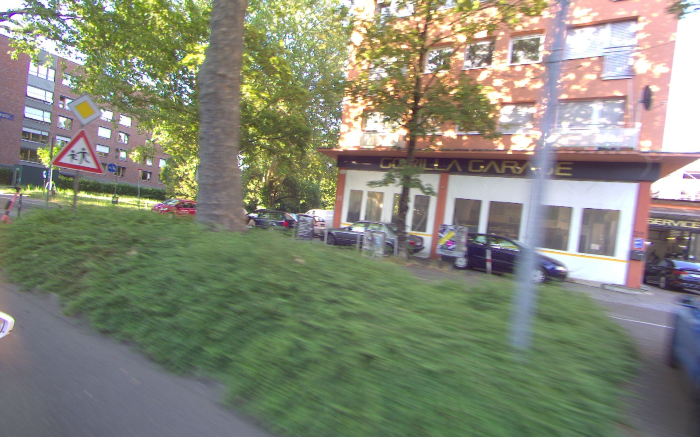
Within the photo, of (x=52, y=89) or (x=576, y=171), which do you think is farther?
(x=52, y=89)

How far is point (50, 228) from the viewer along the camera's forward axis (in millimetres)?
5343

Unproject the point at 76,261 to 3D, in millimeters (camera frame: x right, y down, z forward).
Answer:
(-3793, 437, 4967)

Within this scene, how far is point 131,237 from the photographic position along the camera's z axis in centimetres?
520

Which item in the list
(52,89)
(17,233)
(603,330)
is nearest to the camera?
(603,330)

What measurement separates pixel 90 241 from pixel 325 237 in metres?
10.1

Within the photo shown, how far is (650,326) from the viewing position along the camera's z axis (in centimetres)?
770

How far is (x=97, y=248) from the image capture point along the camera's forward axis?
487 cm

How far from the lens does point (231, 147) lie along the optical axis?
20.4ft

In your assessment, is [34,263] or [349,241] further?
[349,241]

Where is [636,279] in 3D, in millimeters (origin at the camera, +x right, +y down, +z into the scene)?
(10157, 1741, 12834)

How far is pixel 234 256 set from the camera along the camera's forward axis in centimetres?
439

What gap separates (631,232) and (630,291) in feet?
6.76

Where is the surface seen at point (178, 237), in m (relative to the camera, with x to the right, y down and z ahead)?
(-2.66, 0.13, 5.51)

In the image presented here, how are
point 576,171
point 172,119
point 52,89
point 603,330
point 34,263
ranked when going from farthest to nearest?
point 52,89 > point 172,119 > point 576,171 > point 34,263 > point 603,330

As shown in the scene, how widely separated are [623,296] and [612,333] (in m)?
8.63

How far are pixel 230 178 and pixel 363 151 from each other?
455 inches

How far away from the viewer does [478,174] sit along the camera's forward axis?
618 inches

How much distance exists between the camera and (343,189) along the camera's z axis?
19046 millimetres

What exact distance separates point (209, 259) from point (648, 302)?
13.1m

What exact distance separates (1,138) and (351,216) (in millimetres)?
60926

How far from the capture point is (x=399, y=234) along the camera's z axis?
1336 cm

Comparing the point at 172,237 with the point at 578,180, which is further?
the point at 578,180
